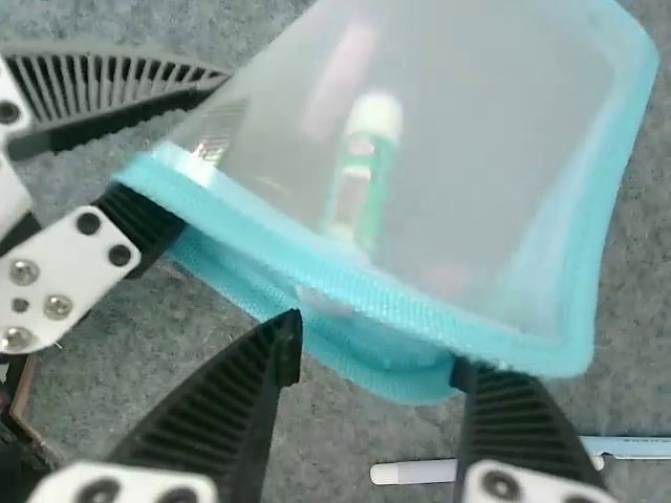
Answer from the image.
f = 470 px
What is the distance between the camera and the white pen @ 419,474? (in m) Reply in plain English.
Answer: That's 0.282m.
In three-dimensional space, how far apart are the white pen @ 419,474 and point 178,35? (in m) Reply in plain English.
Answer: Roughly 0.279m.
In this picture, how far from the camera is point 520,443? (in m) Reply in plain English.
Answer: Roughly 0.084m.
